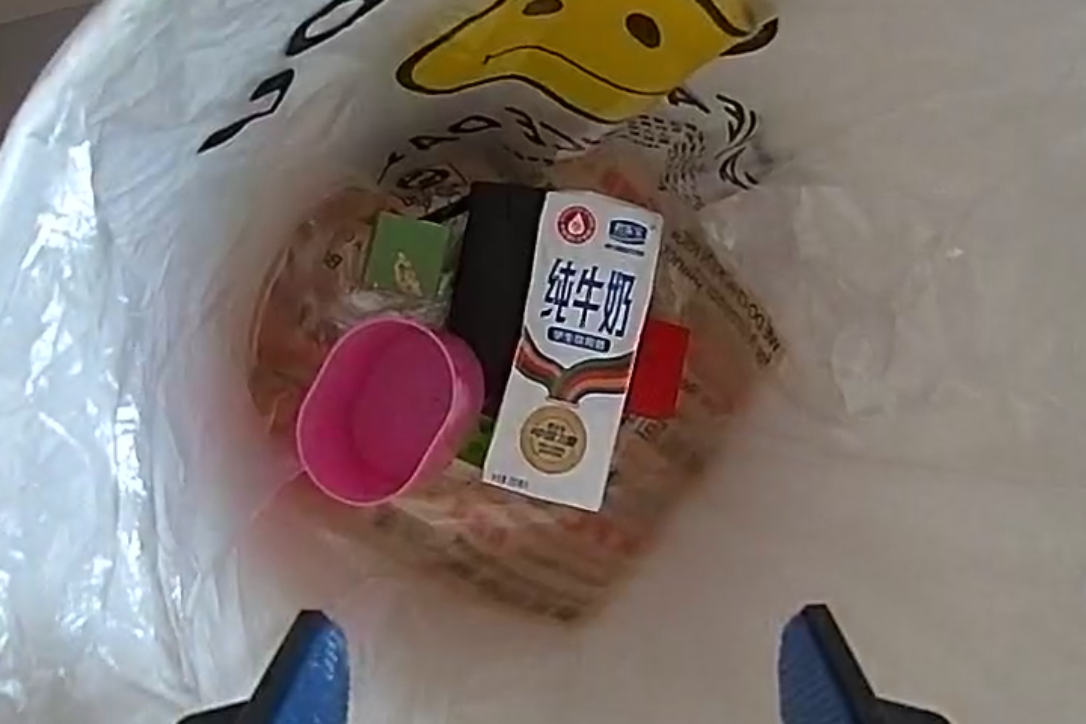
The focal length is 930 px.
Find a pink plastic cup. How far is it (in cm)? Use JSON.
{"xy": [389, 412], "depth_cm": 31.9}
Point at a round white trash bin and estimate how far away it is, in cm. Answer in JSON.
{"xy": [940, 548], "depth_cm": 25.4}
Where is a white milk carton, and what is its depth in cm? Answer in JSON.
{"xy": [570, 352], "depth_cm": 36.1}
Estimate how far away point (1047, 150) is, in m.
0.176
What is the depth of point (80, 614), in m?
0.111
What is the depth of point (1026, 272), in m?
0.204
